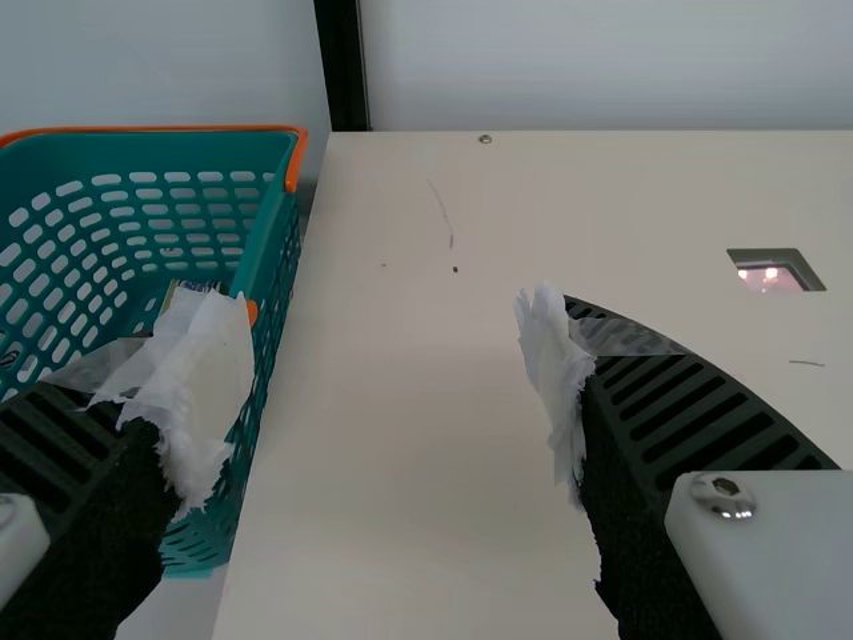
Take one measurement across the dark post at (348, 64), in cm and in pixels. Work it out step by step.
Real size ≈ 4.3 cm
Edges: (323, 67), (364, 63)
Size in the image = √((364 - 323)² + (67 - 63)²) = 41 px
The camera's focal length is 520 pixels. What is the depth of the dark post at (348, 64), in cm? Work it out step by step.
Depth = focal length × real size / size in the image = 520 × 4.3 / 41 = 54.5 cm
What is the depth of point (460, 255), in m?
0.444
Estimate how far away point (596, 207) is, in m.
0.486
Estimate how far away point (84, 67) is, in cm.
57.5
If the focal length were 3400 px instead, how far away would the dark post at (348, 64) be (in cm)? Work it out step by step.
Depth = focal length × real size / size in the image = 3400 × 4.3 / 41 = 356.6 cm
